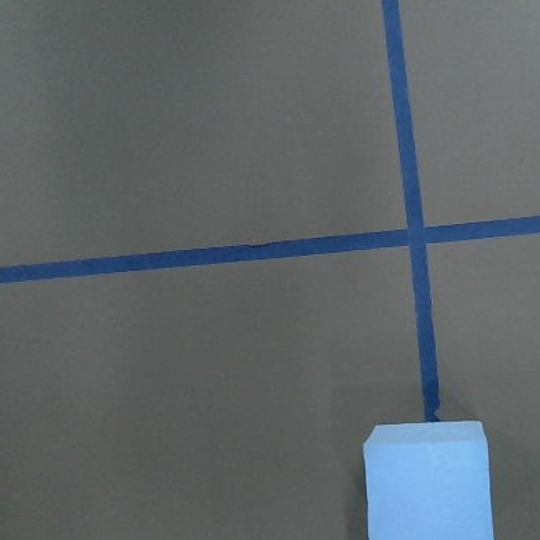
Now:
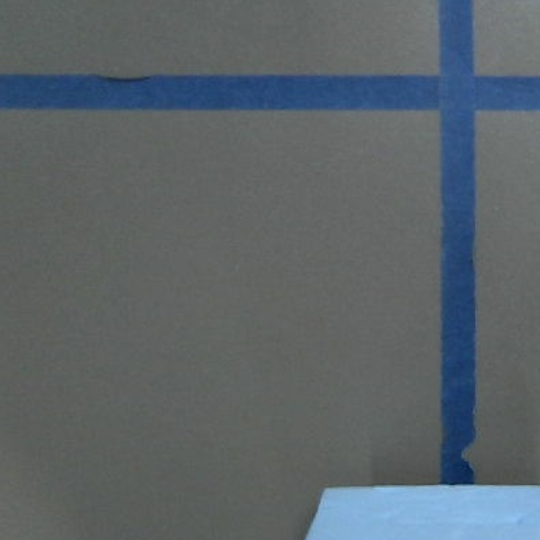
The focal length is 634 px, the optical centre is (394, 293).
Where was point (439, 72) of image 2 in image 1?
[407, 227]
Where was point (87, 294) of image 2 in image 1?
[250, 348]
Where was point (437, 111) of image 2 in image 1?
[408, 246]
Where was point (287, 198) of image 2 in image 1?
[339, 295]
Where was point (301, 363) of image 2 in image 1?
[352, 373]
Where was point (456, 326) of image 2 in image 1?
[425, 350]
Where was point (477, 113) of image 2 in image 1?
[427, 244]
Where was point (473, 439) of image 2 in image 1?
[439, 405]
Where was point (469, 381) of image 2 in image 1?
[433, 376]
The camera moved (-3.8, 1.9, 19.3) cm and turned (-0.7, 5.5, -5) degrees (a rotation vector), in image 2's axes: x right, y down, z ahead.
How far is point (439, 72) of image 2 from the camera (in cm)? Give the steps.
In image 1: (407, 227)
Lens distortion: small
With the camera's turn undone = (407, 227) rotated by (0.7, -5.5, 5) degrees = (352, 218)
Parallax in y = 218 − 72 = 146 px
Pixels from centre = 218 − 293 = -75 px
Depth = (focal length × move down − pixels from centre × move ahead) / parallax = (634 × 1.9 − (-75) × 19.3) / 146 = (1204.6 − (-1447.5)) / 146 = 2652.1 / 146 = 18.2 cm
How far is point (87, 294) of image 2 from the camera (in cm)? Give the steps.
In image 1: (250, 348)
Lens distortion: small
With the camera's turn undone = (250, 348) rotated by (0.7, -5.5, 5) degrees = (181, 326)
Parallax in x = 181 − 87 = 94 px
Pixels from centre = 181 − 394 = -213 px
Depth = (focal length × move right − pixels from centre × move ahead) / parallax = (634 × (-3.8) − (-213) × 19.3) / 94 = (-2409.2 − (-4110.9)) / 94 = 1701.7 / 94 = 18.1 cm
